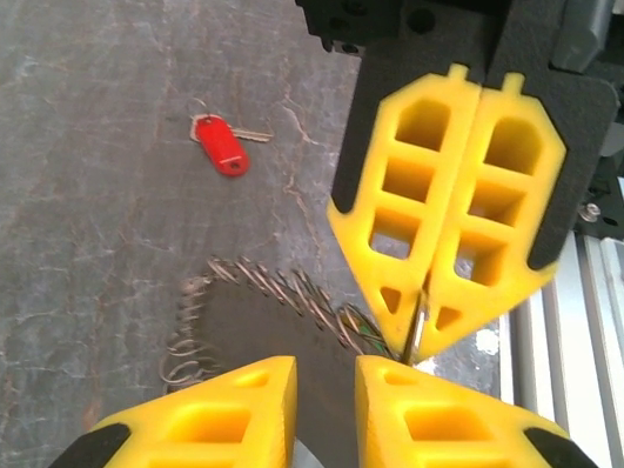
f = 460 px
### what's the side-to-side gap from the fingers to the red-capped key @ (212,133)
Left 7.4 centimetres

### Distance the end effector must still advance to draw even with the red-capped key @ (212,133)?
21.8 centimetres

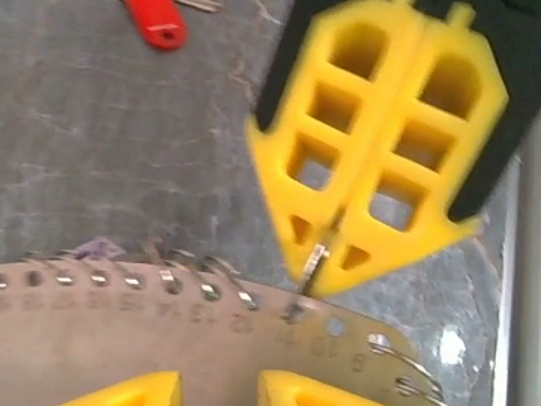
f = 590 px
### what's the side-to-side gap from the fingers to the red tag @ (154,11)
Left 3.2 centimetres

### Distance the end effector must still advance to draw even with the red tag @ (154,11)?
21.4 centimetres

